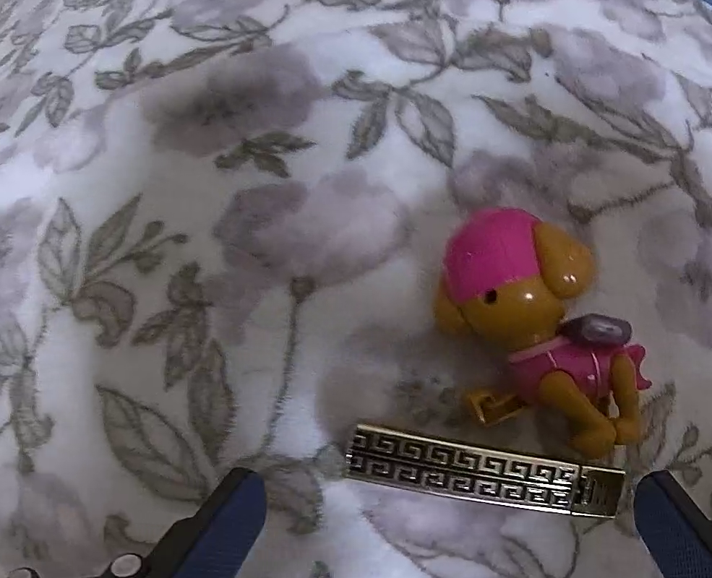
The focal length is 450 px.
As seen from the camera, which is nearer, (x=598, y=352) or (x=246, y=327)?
(x=598, y=352)

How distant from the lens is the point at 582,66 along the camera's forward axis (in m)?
0.163

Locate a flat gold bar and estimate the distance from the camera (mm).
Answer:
[486,477], 105 mm

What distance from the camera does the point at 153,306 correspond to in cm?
14.9

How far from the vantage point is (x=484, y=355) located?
5.29 inches

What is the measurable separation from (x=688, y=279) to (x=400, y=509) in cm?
13.6

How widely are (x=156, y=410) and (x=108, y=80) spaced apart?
0.577ft

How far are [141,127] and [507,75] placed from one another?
16.0 cm

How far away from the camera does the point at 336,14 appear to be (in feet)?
0.629

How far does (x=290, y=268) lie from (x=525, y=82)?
0.414ft

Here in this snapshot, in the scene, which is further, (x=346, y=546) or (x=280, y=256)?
(x=280, y=256)

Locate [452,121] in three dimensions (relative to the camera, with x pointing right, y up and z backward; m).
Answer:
(0.035, 0.066, -0.162)

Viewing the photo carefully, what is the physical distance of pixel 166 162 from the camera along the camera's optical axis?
0.556 ft

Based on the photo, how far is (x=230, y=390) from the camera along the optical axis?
138 mm

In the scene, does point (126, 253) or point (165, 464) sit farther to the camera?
point (126, 253)

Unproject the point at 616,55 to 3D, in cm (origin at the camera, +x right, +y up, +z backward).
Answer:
(11.2, 11.3, -16.0)

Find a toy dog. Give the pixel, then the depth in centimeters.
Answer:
(533, 331), 11.1 centimeters

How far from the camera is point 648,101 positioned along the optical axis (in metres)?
0.160

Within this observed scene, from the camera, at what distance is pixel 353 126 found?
6.52 inches
